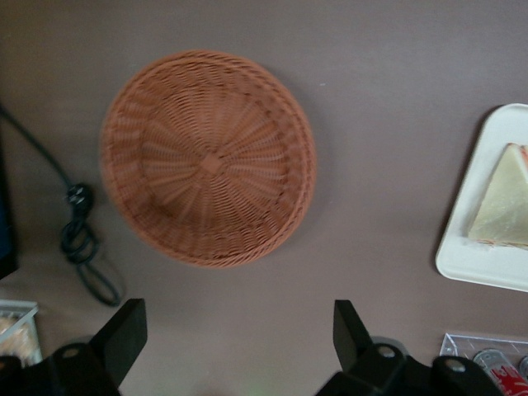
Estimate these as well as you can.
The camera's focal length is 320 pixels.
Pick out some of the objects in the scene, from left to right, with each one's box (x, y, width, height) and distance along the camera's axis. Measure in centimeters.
1. black coiled cable: [0, 103, 121, 203]; 53.2 cm
2. clear plastic container: [0, 299, 42, 67]; 55.4 cm
3. brown wicker basket: [101, 50, 215, 217]; 46.5 cm
4. white rectangular plate: [436, 104, 92, 187]; 48.9 cm
5. red silver soda can: [474, 349, 54, 47]; 51.0 cm

